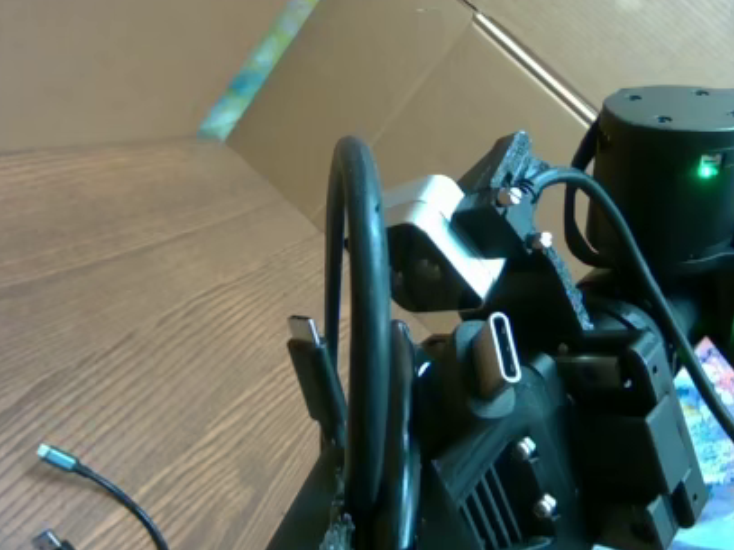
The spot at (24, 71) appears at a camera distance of 58.8 cm.
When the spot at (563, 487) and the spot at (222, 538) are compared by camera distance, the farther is the spot at (222, 538).
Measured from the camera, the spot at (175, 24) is 72.6 cm away.
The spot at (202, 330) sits 64.8 cm from the camera.
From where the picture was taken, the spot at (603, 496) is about 18.6 cm away.
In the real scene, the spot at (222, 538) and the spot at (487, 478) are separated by 36.9 cm, point to point.
